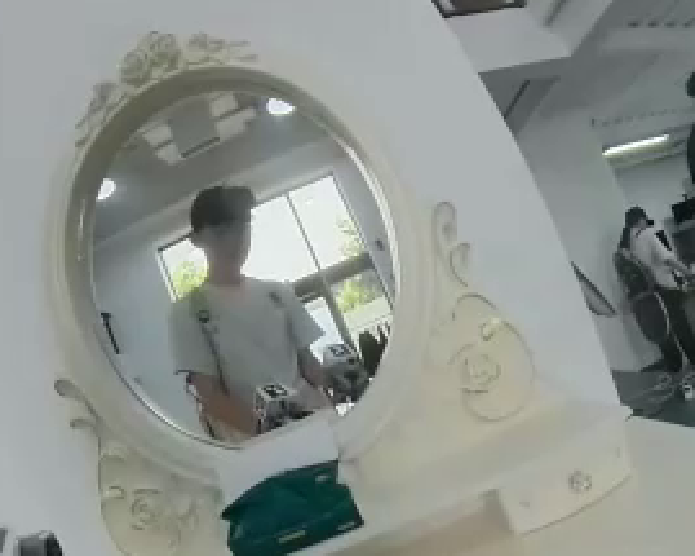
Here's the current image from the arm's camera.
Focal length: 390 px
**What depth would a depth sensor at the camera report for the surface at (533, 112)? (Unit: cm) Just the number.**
315

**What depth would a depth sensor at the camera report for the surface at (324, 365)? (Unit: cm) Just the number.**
51

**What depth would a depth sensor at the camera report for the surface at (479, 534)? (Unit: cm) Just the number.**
38

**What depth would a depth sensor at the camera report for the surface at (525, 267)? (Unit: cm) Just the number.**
53

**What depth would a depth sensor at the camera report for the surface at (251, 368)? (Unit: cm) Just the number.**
52

